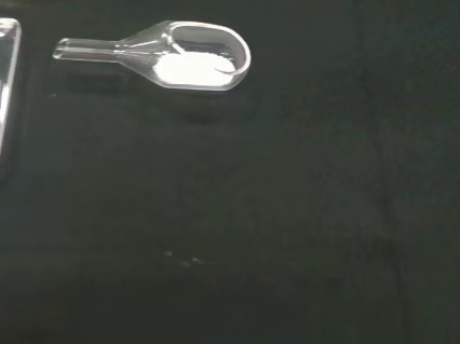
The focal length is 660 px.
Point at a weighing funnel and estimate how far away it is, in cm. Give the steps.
Position in the image: (181, 55)
Edge pixels: (55, 49), (250, 59)
Apparent span = sqrt((250 - 55)^2 + (59 - 49)^2) = 195 px
True span: about 11.0 cm
Distance from the camera = focal length * true span / apparent span = 660 * 11.0 / 195 = 37.2 cm
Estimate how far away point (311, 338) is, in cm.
30.3
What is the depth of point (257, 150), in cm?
34.8
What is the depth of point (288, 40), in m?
0.385
